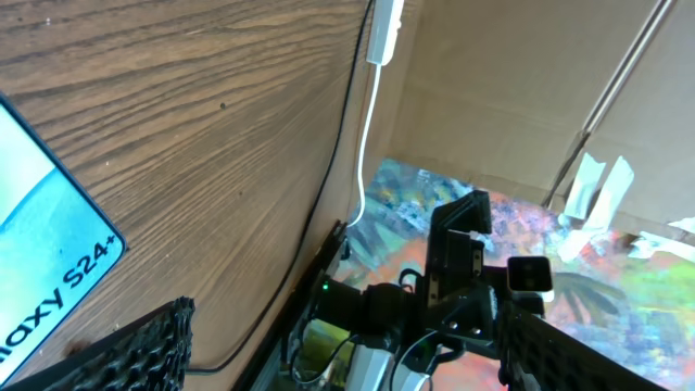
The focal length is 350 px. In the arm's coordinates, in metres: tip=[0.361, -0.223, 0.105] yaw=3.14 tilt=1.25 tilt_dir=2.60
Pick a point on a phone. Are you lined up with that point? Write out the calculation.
Phone: at (61, 239)
Where the gripper would land if lowered straight down: (38, 195)
Error right in the picture ≈ -0.007 m (measured in the arm's xy plane; from this camera angle, the point appears right of the landing spot)
Error up in the picture ≈ -0.020 m
Picture right, in the arm's axes = (cos(yaw), sin(yaw)) = (cos(3.14), sin(3.14)) = (-1.000, 0.002)
Picture up, in the arm's axes = (-sin(yaw), cos(yaw)) = (-0.002, -1.000)
Move = error right · picture right + error up · picture up = -0.007 · (-1.000, 0.002) + (-0.020) · (-0.002, -1.000) = (0.007, 0.020) m
Target = tip + move = (0.361, -0.223) + (0.007, 0.020) = (0.368, -0.203) m
Length of the move = √(0.007² + 0.020²) = 0.021 m
Lined up (within 0.02 m)? 0.021 ≥ 0.02, so no
